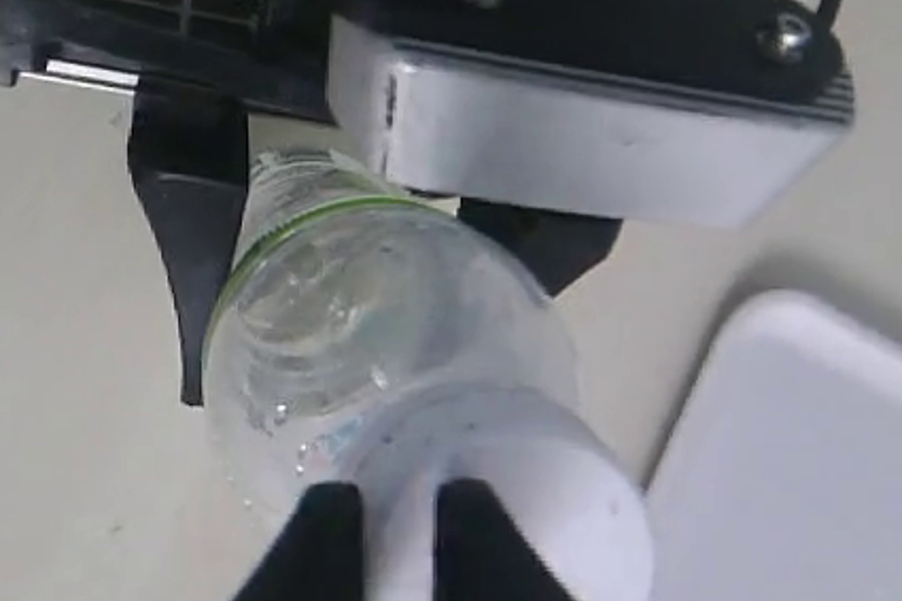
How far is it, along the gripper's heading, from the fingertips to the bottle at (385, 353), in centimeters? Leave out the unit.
4.2
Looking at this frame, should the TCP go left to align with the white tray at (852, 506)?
No
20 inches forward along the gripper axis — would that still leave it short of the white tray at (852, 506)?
No
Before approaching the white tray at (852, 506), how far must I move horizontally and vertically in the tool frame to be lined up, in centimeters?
19.2 to the right, 17.0 down
